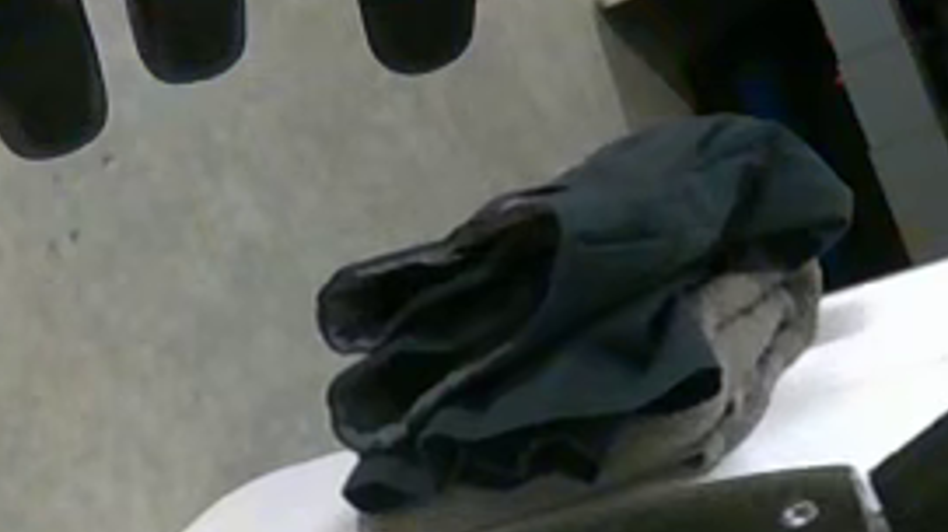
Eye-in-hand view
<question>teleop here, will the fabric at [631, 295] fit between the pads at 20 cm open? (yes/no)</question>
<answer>yes</answer>
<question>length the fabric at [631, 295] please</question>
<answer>23.0 cm</answer>
